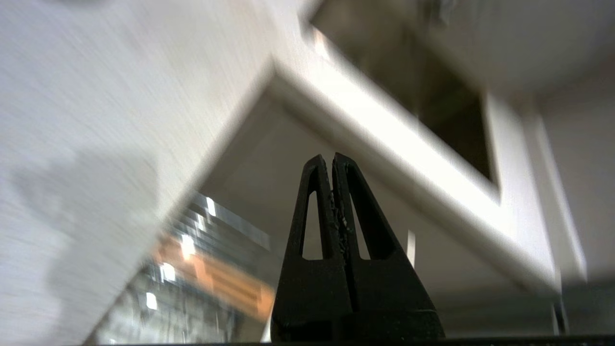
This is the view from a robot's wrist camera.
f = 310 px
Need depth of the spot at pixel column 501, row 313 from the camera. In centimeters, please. around 74.2cm
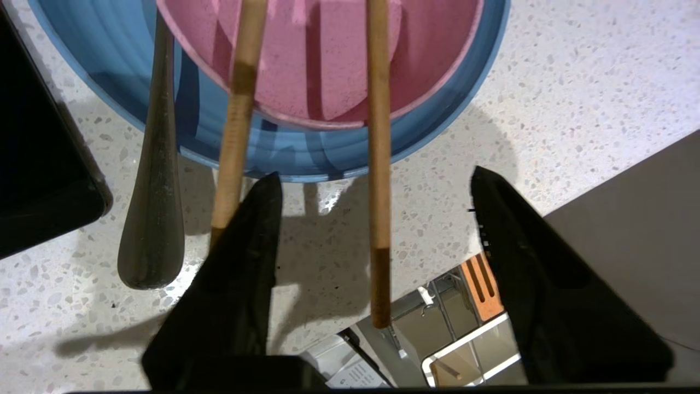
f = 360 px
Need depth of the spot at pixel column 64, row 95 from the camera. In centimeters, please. around 15.8cm
